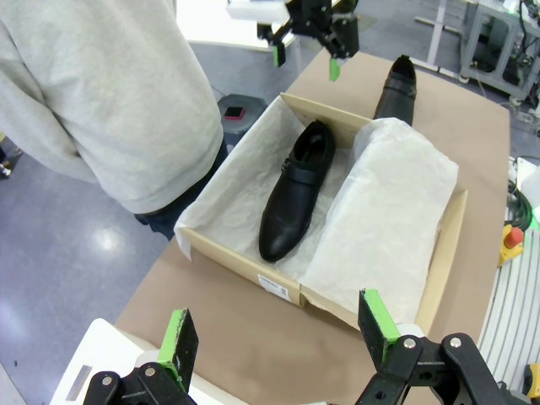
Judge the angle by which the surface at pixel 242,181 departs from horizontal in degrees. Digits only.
88
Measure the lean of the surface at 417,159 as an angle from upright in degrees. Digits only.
55
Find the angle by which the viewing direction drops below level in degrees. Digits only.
59
